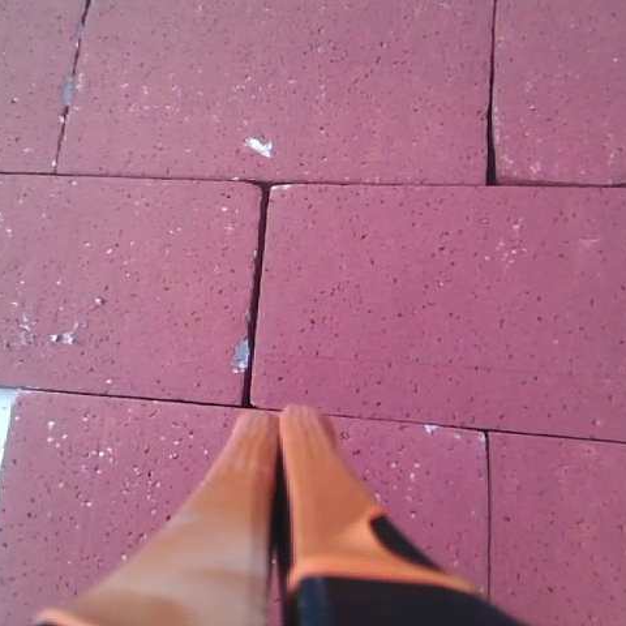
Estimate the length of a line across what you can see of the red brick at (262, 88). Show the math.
True span: about 23.4 cm
Edges: (76, 86), (486, 92)
Span in pixels = sqrt((486 - 76)^2 + (92 - 86)^2) = 410 px
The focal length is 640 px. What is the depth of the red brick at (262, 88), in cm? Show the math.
Distance from the camera = focal length * true span / span in pixels = 640 * 23.4 / 410 = 36.5 cm
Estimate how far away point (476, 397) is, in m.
0.298
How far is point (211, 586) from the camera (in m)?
0.065
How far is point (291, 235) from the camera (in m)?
0.335
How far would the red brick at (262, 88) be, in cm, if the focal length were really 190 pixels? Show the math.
Distance from the camera = focal length * true span / span in pixels = 190 * 23.4 / 410 = 10.8 cm
